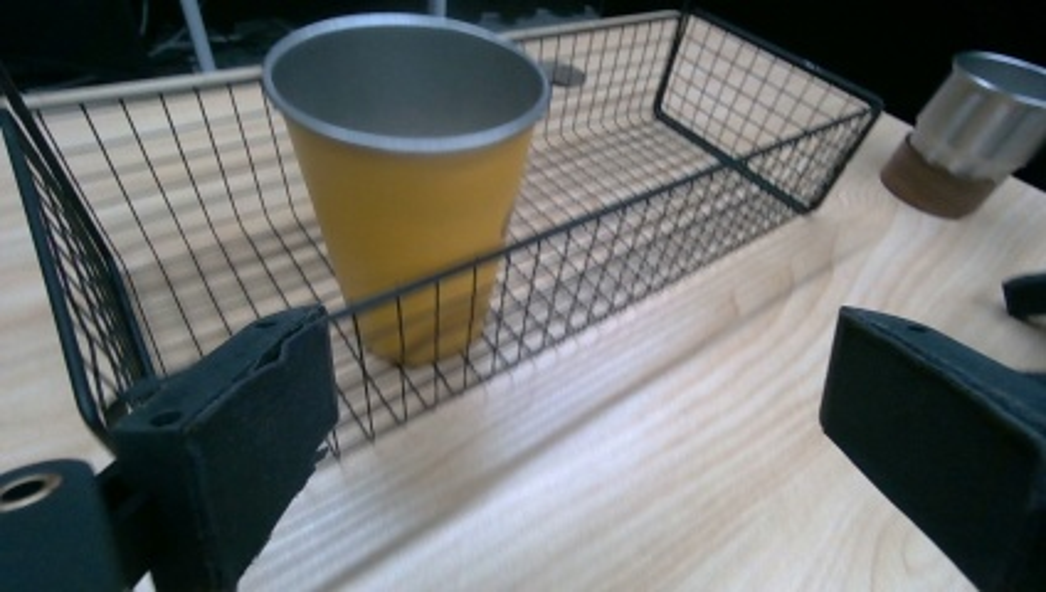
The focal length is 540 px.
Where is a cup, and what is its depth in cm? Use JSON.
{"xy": [408, 94], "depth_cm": 20.7}
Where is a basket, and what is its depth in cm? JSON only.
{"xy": [699, 134], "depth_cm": 40.3}
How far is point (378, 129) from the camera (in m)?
0.211
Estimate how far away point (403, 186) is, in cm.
14.6
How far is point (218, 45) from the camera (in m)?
1.742
